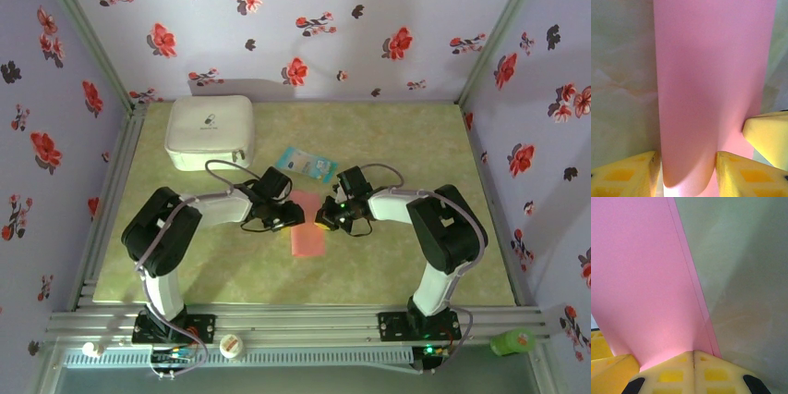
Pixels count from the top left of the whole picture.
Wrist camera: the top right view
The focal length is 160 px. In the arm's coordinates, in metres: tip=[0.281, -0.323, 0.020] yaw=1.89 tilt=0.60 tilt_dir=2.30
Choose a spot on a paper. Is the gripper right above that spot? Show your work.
Paper: at (713, 82)
Going straight down, the gripper lands at: (684, 146)
Gap right in the picture ~ 0.020 m
Gap up in the picture ~ 0.038 m
Picture right, in the arm's axes = (cos(yaw), sin(yaw)) = (cos(1.89), sin(1.89)) = (-0.314, 0.949)
Picture up, in the arm's axes = (-sin(yaw), cos(yaw)) = (-0.949, -0.314)
Move = gap right * picture right + gap up * picture up = 0.020 * (-0.314, 0.949) + 0.038 * (-0.949, -0.314) = (-0.042, 0.007) m
Goal = tip + move = (0.281, -0.323) + (-0.042, 0.007) = (0.239, -0.316) m
Length of the move = sqrt((-0.042)**2 + 0.007**2) = 0.043 m
Lined up (within 0.02 m)? 0.043 >= 0.02, so no
